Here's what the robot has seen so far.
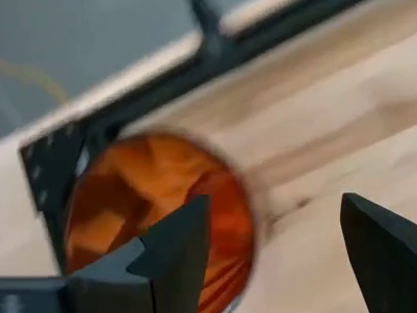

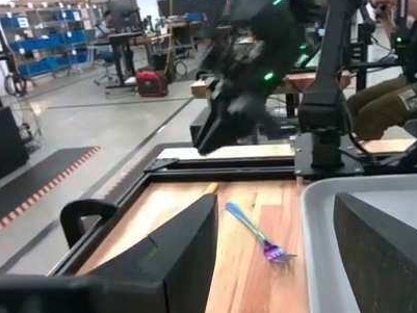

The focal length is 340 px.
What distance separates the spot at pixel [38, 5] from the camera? ~5085 mm
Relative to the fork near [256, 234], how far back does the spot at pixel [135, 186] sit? ~178 mm
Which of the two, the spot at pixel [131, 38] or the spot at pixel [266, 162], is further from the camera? the spot at pixel [131, 38]
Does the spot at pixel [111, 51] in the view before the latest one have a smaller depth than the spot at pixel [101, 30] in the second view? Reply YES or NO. YES
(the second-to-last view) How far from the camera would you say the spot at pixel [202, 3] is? ~264 mm
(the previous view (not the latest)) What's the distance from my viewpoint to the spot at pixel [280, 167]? ~253 mm
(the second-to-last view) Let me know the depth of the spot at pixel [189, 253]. ~79 mm
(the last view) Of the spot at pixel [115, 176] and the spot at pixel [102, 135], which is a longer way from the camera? the spot at pixel [102, 135]
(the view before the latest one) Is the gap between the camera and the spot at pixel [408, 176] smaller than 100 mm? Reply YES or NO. NO
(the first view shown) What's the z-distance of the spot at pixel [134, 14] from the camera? ~1399 mm
